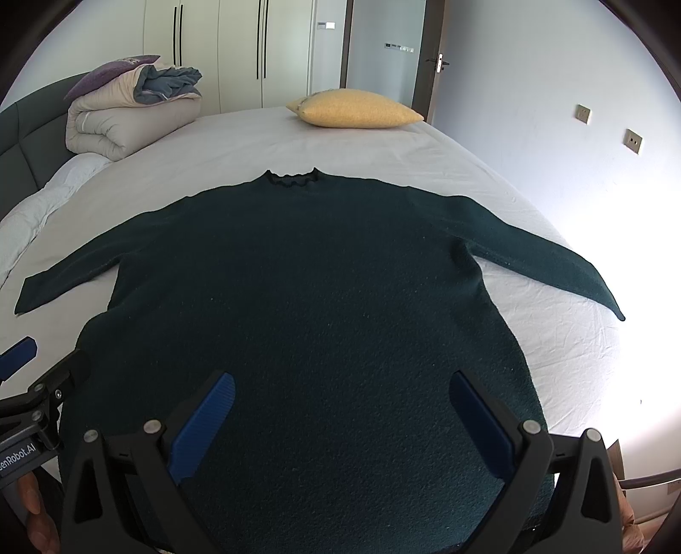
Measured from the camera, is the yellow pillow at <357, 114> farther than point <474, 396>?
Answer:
yes
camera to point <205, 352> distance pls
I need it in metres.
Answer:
0.192 metres
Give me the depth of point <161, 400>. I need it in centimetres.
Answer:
15.8 centimetres
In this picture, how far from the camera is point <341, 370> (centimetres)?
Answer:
18.7 centimetres
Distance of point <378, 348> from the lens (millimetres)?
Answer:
200 millimetres
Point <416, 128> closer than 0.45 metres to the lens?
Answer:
no
